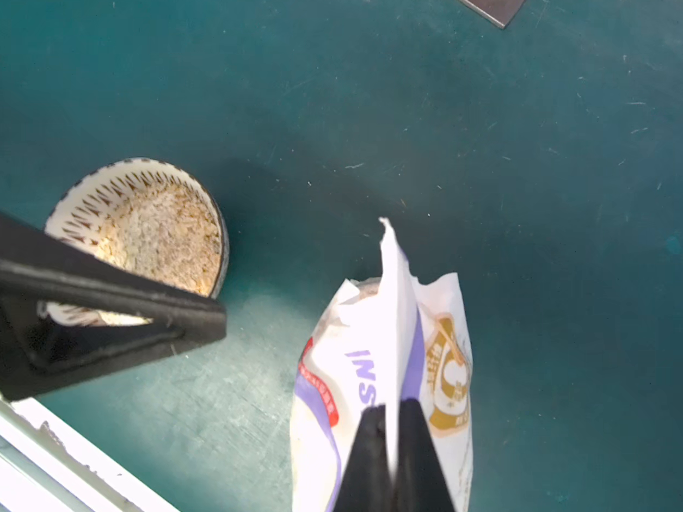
**Question:** Next target the bag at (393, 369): what gripper-frame move gets the fingertips there?
1: 0.1 in right; 1.0 in down; 0.1 in back 2: 0.1 in right; 1.0 in up; 0.1 in back
**Answer:** 2

